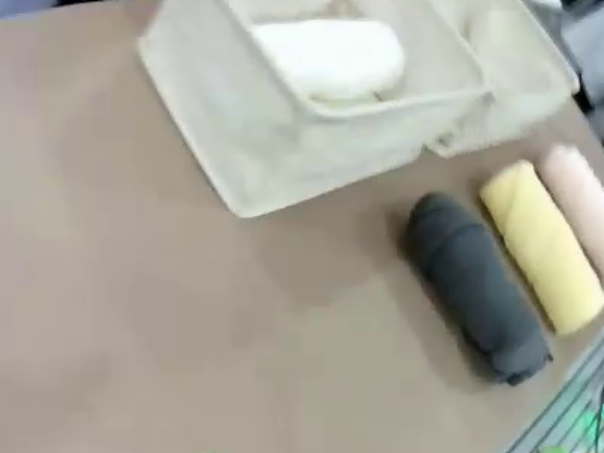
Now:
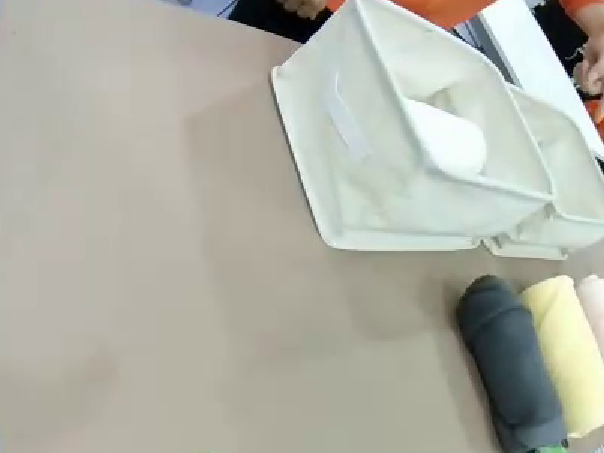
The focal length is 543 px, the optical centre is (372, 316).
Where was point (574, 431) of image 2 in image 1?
[562, 328]
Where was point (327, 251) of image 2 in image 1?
[240, 223]
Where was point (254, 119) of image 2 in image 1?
[127, 105]
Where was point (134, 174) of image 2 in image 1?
[9, 226]
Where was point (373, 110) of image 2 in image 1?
[241, 64]
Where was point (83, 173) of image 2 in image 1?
out of view
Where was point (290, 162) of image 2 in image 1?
[178, 139]
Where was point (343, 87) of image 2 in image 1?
[207, 45]
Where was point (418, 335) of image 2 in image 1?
[364, 280]
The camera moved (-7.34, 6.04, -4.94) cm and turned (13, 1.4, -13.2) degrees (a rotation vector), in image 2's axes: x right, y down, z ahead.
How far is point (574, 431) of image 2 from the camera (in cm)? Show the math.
Same point in image 1: (562, 328)
Lens distortion: too large to triangulate
Depth by eye ≈ 68.8 cm
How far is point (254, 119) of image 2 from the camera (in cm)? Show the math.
Same point in image 1: (127, 105)
Lens distortion: too large to triangulate
Depth by eye ≈ 50.1 cm
